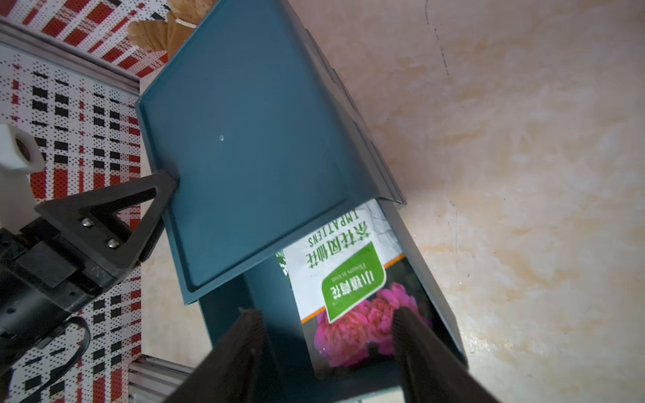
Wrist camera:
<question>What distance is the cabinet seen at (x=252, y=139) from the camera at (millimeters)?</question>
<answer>181mm</answer>
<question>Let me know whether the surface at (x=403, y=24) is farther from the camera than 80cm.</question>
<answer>no</answer>
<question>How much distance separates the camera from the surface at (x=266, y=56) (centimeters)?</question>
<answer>17.9cm</answer>
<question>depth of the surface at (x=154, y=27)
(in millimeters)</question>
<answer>426mm</answer>
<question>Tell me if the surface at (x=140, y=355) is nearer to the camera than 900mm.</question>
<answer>yes</answer>
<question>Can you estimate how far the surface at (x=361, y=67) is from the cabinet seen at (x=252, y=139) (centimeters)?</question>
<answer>28.2cm</answer>
